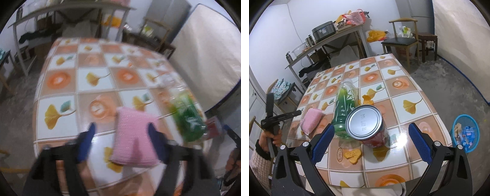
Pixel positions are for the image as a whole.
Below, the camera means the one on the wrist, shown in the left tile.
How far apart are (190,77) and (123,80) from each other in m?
1.538

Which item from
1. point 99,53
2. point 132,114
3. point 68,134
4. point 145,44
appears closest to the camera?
point 68,134

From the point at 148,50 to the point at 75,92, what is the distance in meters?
0.464

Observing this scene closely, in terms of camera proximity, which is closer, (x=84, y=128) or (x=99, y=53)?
(x=84, y=128)

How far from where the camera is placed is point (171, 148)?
0.065m

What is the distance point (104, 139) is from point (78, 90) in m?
0.121

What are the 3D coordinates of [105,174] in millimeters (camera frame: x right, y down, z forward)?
(-24, 120, 116)

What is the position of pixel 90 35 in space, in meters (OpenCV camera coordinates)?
(-0.422, -0.911, 0.993)

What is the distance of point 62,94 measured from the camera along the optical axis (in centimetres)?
17.5

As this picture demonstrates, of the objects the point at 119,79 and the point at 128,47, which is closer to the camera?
the point at 119,79

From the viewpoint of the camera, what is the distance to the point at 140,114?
17.5cm

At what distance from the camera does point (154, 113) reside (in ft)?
0.715

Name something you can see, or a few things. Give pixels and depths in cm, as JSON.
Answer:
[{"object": "pink sponge", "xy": [132, 135], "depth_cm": 15.0}]

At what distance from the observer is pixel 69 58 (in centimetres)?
25.2

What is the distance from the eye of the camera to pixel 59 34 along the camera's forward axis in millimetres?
662

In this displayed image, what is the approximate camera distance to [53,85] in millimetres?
177

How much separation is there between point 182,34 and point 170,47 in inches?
22.69

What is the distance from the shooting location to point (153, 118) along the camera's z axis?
0.179 m
